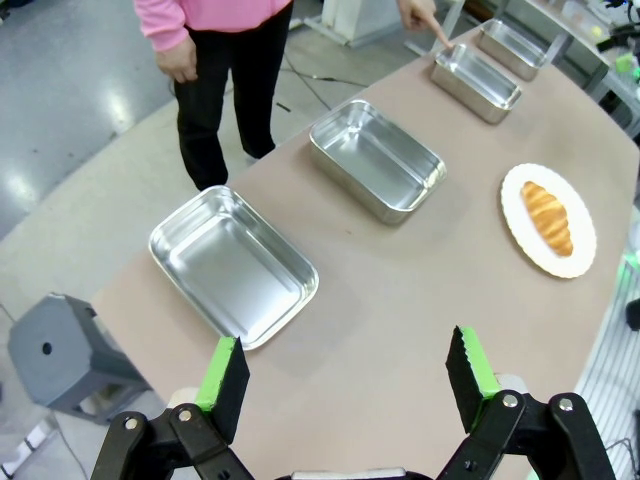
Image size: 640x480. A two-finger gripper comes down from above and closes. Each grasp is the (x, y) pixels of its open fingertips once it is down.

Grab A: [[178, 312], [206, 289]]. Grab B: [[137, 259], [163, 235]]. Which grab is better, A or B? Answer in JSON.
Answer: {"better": "A", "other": "finger_hits_object"}

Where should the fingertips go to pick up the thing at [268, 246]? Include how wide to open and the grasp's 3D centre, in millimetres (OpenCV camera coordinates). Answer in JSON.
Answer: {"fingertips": [[243, 250], [277, 217]], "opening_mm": 62, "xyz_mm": [-73, -14, 445]}

